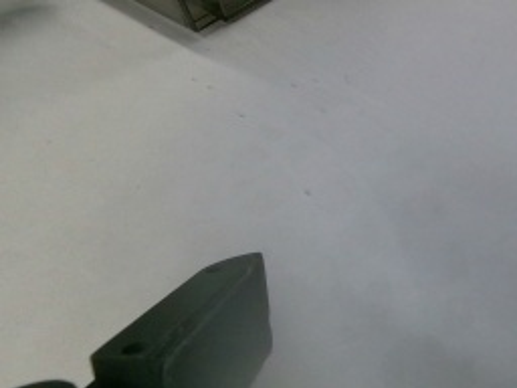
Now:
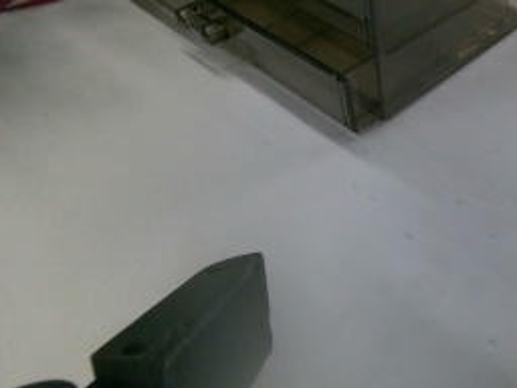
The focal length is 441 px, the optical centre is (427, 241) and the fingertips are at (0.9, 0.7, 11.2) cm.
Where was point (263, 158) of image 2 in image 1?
[103, 60]
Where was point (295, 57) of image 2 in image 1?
out of view
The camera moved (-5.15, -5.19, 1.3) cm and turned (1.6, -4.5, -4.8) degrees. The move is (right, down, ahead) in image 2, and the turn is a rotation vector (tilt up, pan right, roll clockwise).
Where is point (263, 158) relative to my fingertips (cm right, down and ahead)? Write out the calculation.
Same point in image 1: (103, 60)
Lens distortion: small
With the camera's turn undone = (103, 60) rotated by (-1.6, 4.5, 4.8) degrees = (171, 60)
Parallax in y = 60 - 158 = -98 px
Pixels from centre = 60 - 241 = -181 px
Depth = (focal length × move down - pixels from centre × move ahead) / parallax = (441 × (-5.19) - (-181) × 1.3) / (-98) = (-2288.79 - (-235.3)) / (-98) = -2053.49 / (-98) = 21.0 cm
Right of the camera = (x - centre x) × depth / focal length = (263 - 427) × 21.0 / 441 = -7.8 cm
Down from the camera = (y - centre y) × depth / focal length = (158 - 241) × 21.0 / 441 = -4.0 cm
Offset = (right, down, depth) - fingertips = (-7.8, -4.0, 21.0) - (0.9, 0.7, 11.2) = (-8.7, -4.7, 9.8) cm
If I closed now, would that point be between the fingertips? no
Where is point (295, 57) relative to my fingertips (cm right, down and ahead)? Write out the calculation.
Same point in image 1: out of view, so can't triangulate
Depth ≈ 20.0 cm
Right of the camera = (x - centre x) × depth / focal length = (295 - 427) × 20.0 / 441 = -6.0 cm
Down from the camera = (y - centre y) × depth / focal length = (57 - 241) × 20.0 / 441 = -8.3 cm
Offset = (right, down, depth) - fingertips = (-6.0, -8.3, 20.0) - (0.9, 0.7, 11.2) = (-6.9, -9.0, 8.8) cm
If I closed now, would that point be between the fingertips? no
